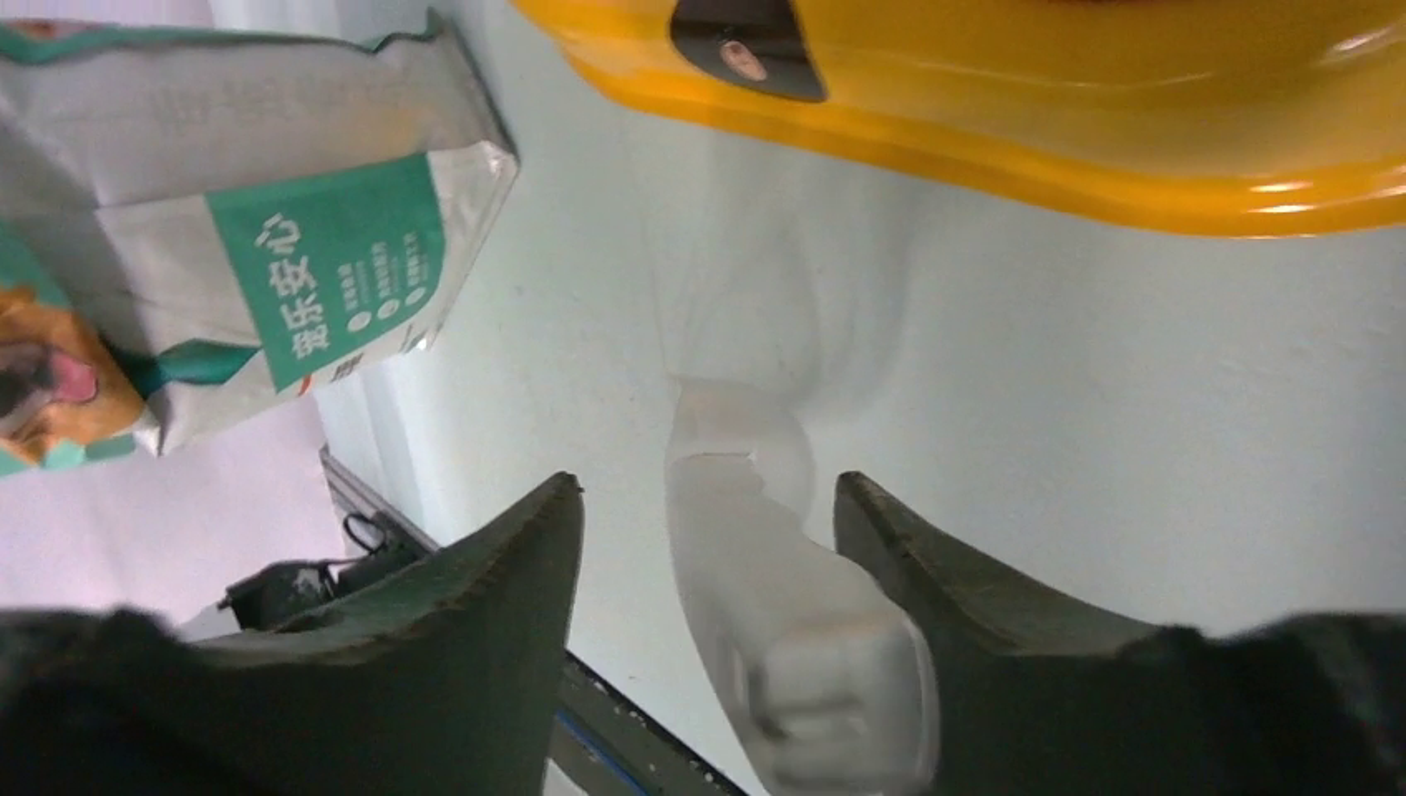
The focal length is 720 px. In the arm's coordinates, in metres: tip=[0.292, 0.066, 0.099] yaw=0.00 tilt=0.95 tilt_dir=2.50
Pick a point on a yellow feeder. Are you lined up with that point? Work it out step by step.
Yellow feeder: at (1197, 116)
Spot straight below the gripper: (950, 379)
Gap right in the image ~ 0.057 m
Gap up in the image ~ 0.071 m
Image right, in the arm's axes = (cos(yaw), sin(yaw)) = (cos(0.00), sin(0.00)) = (1.000, 0.000)
Image up, in the arm's axes = (-sin(yaw), cos(yaw)) = (0.000, 1.000)
Move = gap right * image right + gap up * image up = 0.057 * (1.000, 0.000) + 0.071 * (0.000, 1.000) = (0.057, 0.071) m
Target = tip + move = (0.292, 0.066) + (0.057, 0.071) = (0.349, 0.137) m
Length of the move = sqrt(0.057**2 + 0.071**2) = 0.091 m
Lined up (within 0.02 m)? 0.091 >= 0.02, so no
